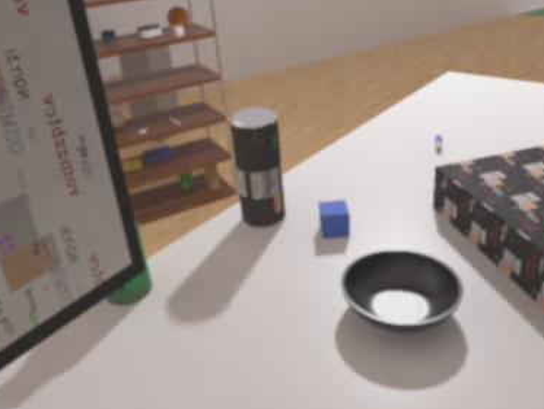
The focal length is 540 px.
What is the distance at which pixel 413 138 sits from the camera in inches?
32.18

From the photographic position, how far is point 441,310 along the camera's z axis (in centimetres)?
47.7

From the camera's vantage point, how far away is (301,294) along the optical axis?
1.719 ft

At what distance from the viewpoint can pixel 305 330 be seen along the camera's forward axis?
18.93 inches

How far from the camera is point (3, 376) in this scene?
463 millimetres

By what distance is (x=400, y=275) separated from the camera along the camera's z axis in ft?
1.71

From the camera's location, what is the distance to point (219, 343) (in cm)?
47.5

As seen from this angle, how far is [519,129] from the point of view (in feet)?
2.67
